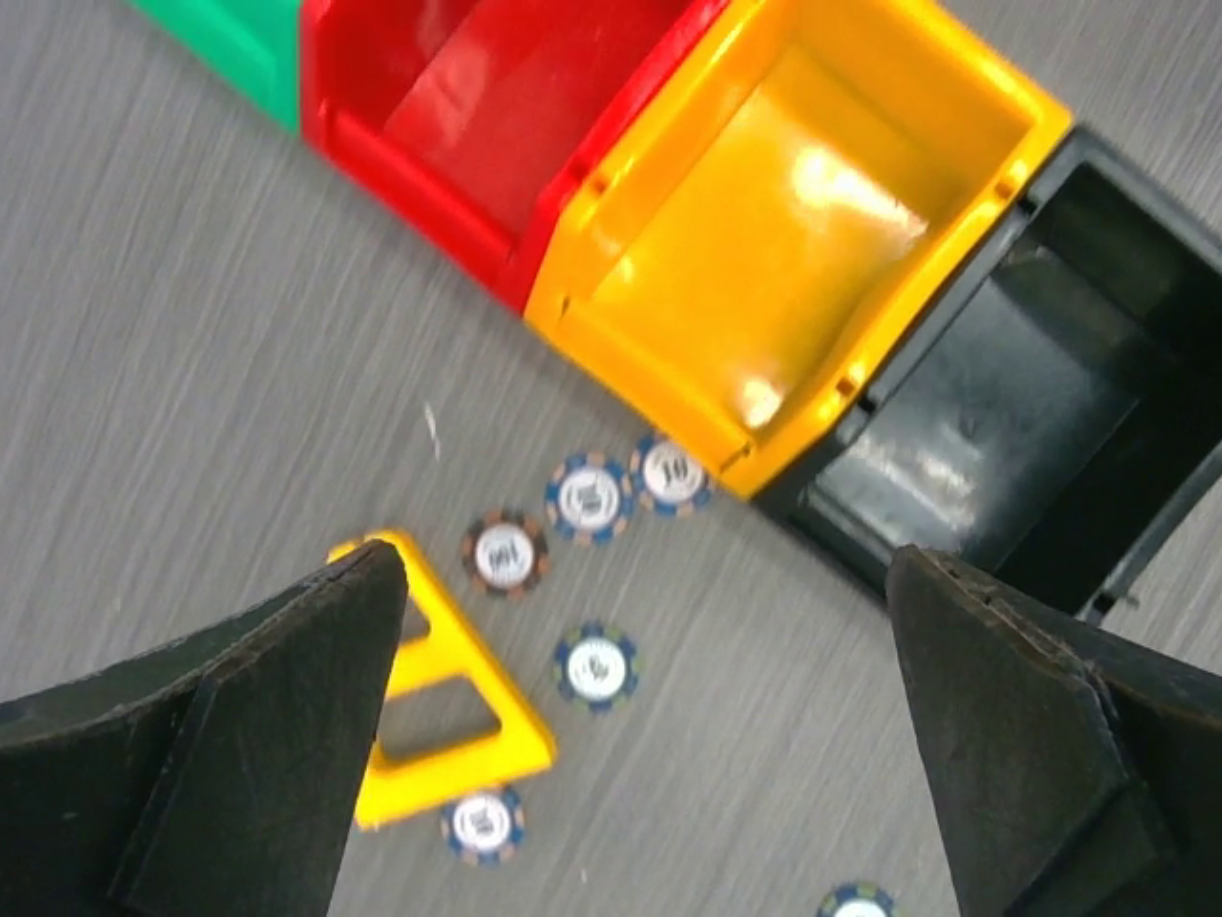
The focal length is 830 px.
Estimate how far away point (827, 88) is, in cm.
36.1
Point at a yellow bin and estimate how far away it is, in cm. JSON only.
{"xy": [827, 153], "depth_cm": 36.3}
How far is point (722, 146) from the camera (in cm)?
36.4
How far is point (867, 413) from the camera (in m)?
0.295
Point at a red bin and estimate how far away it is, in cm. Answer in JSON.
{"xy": [474, 96], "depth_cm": 37.0}
